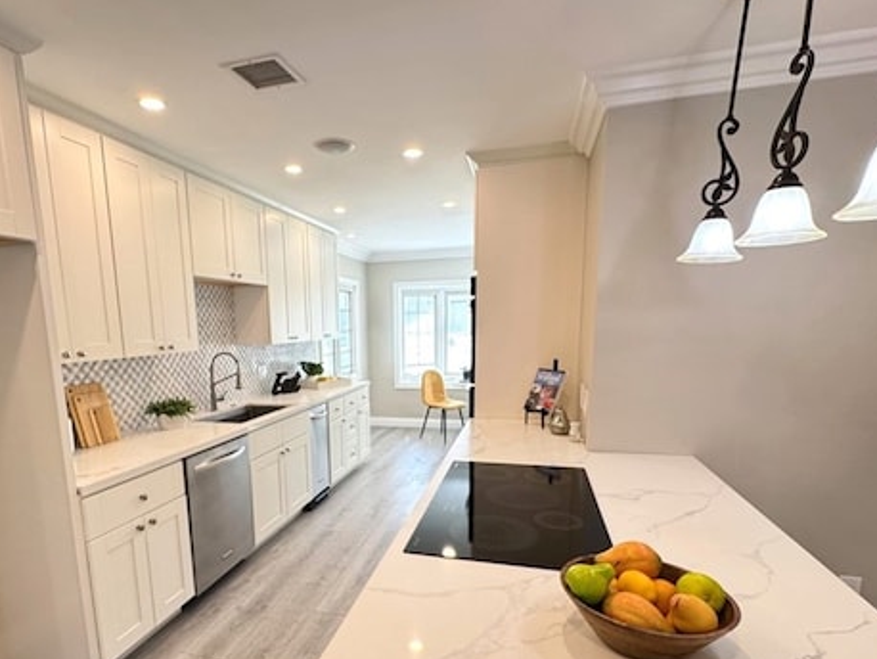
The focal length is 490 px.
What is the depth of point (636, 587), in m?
0.895
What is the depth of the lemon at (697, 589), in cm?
85.4
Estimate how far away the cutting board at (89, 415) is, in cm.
253.7
